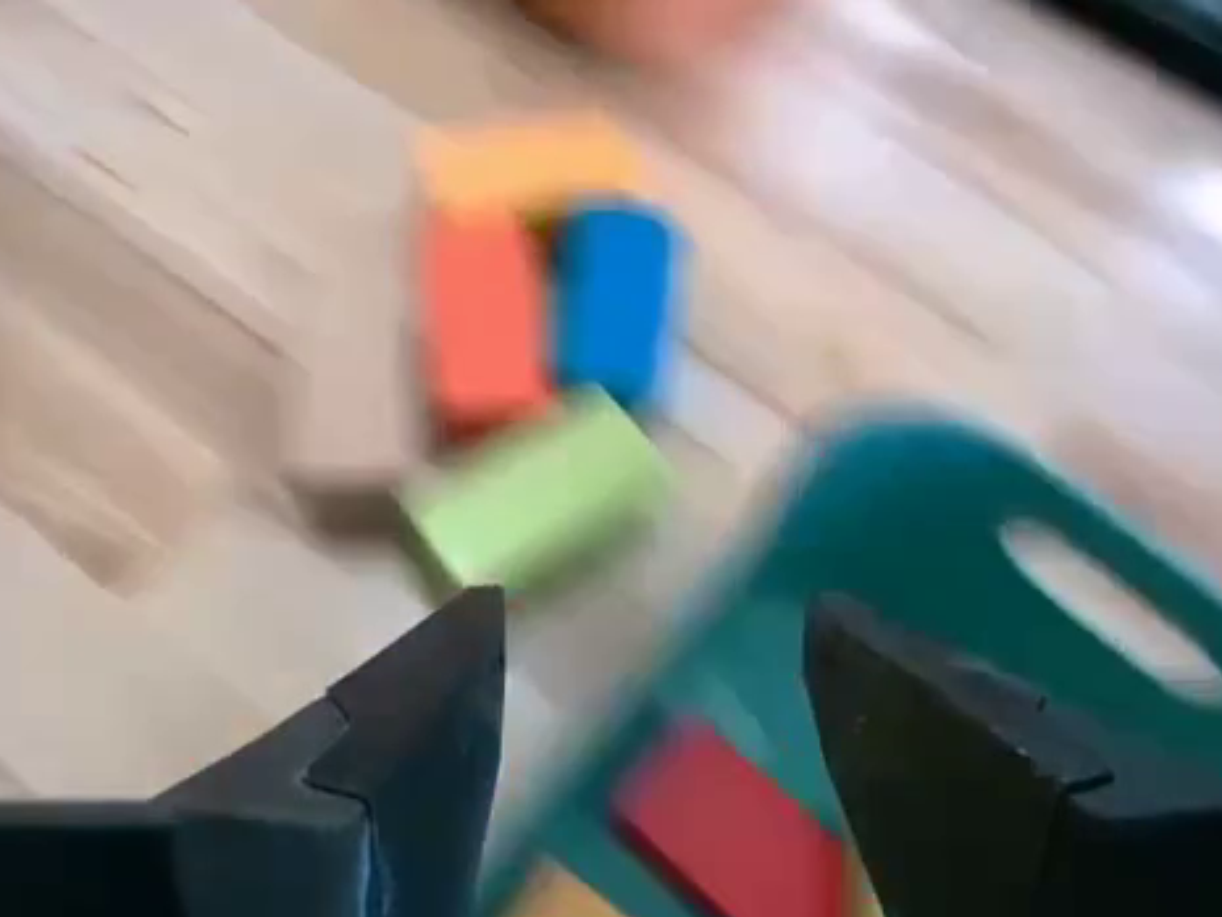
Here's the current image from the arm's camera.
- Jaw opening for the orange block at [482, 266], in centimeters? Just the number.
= 3.1
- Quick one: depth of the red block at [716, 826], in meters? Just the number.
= 0.195
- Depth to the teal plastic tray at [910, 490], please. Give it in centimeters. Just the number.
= 18.5
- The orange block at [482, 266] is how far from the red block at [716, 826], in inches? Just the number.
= 6.0
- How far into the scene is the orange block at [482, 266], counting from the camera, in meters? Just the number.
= 0.231
